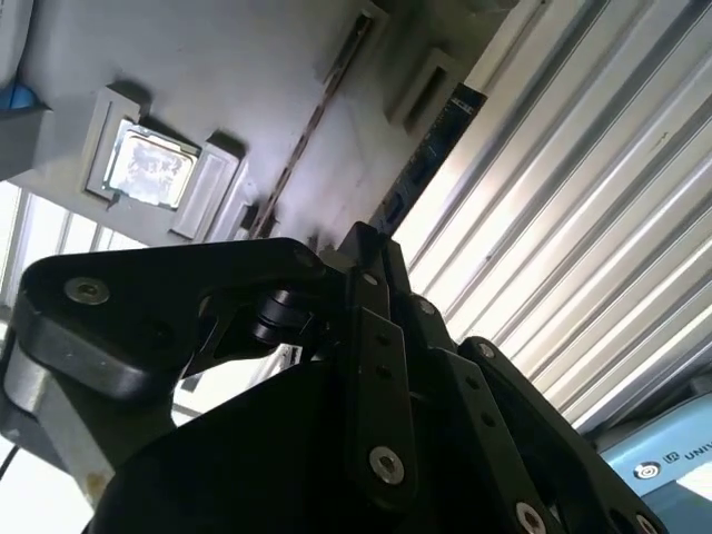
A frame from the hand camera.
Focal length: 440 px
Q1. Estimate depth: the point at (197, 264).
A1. 0.091 meters

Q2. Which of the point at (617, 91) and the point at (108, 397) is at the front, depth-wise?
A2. The point at (108, 397)

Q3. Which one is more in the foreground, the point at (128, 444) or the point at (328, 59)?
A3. The point at (128, 444)

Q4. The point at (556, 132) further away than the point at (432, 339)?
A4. Yep

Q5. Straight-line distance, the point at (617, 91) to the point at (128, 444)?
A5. 0.239 meters

